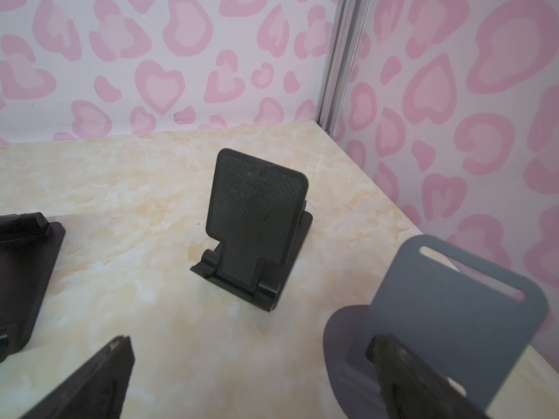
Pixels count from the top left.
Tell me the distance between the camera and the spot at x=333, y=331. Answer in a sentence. From the lens, the spot at x=333, y=331 is about 198 mm away.
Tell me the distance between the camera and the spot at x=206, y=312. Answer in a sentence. From the lens, the spot at x=206, y=312 is about 192 mm away.
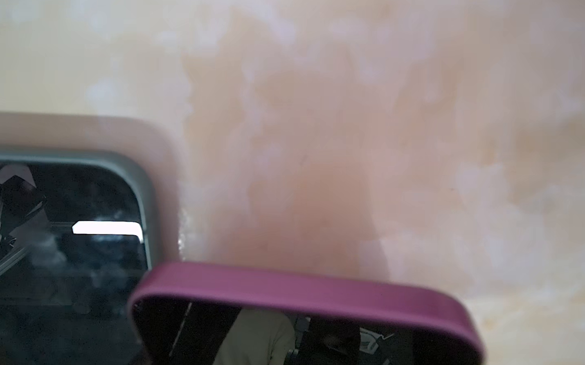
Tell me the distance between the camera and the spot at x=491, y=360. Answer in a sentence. From the lens, the spot at x=491, y=360 is about 120 mm away.
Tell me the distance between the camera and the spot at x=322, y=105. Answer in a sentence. From the lens, the spot at x=322, y=105 is about 78 mm away.
